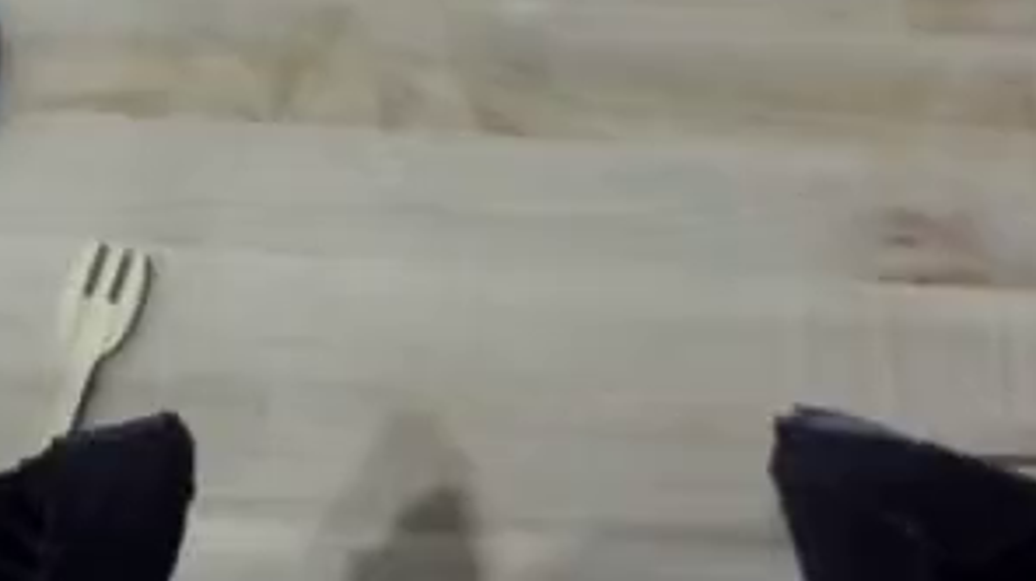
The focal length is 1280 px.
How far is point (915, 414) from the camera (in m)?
0.416
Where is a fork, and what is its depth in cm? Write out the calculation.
Pixel: (113, 271)
Edge pixels: (53, 422), (123, 247)
Span in the image = sqrt((123 - 53)^2 + (422 - 247)^2) = 188 px
Actual span ≈ 6.2 cm
Distance = focal length * actual span / span in the image = 1280 * 6.2 / 188 = 42.2 cm
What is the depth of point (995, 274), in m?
0.425
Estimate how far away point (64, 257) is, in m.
0.429
